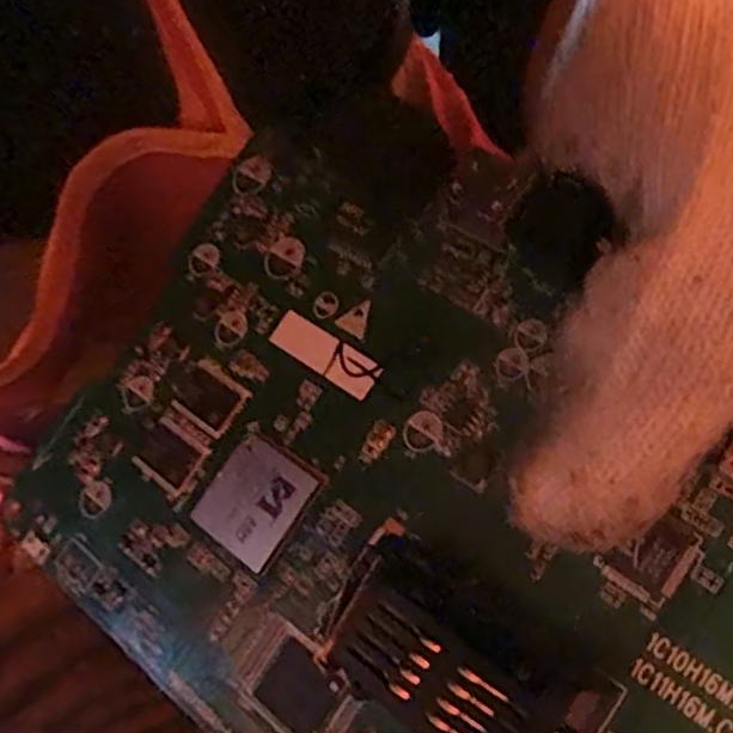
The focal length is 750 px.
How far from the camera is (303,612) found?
0.417 feet

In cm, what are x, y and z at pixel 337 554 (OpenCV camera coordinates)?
(-0.4, 3.2, 12.8)

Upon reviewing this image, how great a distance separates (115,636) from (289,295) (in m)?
0.071

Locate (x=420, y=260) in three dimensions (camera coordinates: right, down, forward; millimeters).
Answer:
(11, -19, 141)

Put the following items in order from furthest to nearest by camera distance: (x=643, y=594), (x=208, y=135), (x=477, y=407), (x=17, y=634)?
(x=208, y=135) → (x=17, y=634) → (x=477, y=407) → (x=643, y=594)

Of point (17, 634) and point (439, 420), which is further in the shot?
point (17, 634)

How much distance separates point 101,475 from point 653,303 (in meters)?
0.114

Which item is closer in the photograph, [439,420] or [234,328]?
[439,420]

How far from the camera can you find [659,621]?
0.322 ft

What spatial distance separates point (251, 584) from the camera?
0.134m

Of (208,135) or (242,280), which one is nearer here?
(242,280)

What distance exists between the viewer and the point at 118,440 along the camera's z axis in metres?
0.160

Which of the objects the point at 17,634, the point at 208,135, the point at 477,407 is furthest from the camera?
the point at 208,135

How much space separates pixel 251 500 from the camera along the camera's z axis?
138 millimetres

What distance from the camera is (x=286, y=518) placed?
0.440 feet

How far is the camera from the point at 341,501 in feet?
0.429

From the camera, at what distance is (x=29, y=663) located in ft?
0.489

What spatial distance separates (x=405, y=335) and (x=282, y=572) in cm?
4.7

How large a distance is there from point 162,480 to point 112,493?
0.039ft

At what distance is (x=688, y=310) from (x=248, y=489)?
0.276 ft

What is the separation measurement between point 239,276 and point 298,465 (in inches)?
1.73

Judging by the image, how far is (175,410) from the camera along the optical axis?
0.509ft

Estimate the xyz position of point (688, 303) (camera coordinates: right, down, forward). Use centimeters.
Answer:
(4.0, -0.8, 8.9)
